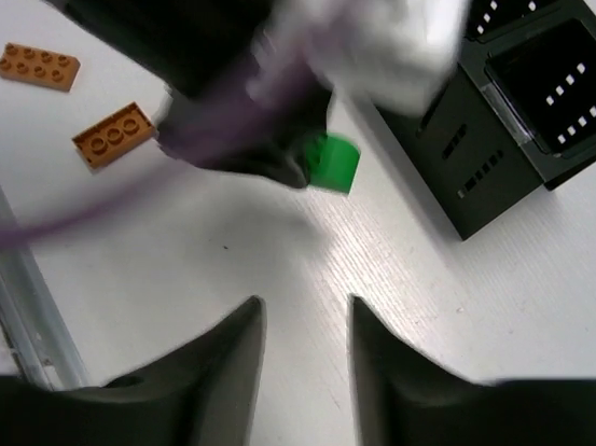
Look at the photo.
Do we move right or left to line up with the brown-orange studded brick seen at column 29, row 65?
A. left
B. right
A.
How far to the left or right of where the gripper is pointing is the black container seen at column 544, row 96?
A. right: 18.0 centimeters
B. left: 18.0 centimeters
A.
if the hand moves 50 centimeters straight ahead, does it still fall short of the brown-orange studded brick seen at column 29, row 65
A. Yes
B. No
B.
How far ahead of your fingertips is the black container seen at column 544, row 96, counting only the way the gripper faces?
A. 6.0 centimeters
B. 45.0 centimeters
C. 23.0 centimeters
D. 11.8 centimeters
C.
